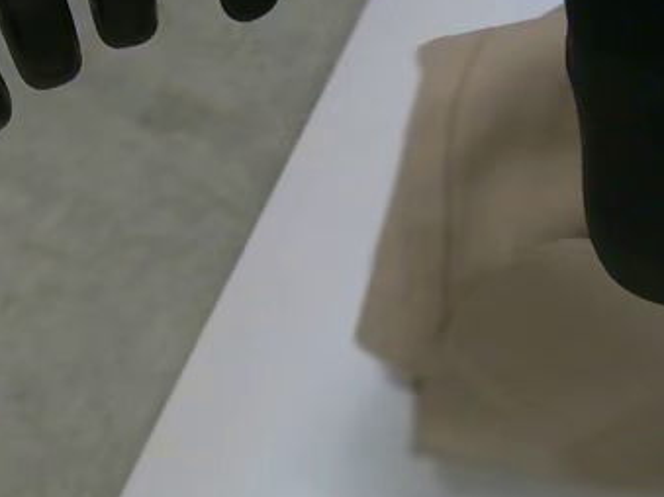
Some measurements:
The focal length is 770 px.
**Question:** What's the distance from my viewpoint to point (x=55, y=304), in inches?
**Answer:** Roughly 21.5 in.

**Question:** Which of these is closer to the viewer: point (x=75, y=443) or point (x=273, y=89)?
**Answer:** Point (x=75, y=443).

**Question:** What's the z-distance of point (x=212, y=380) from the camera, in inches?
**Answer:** Roughly 21.7 in.

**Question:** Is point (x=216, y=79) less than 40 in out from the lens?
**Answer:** Yes.

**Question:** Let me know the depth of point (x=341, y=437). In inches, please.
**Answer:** Roughly 16.2 in.

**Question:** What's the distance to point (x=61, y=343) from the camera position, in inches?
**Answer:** Roughly 21.6 in.

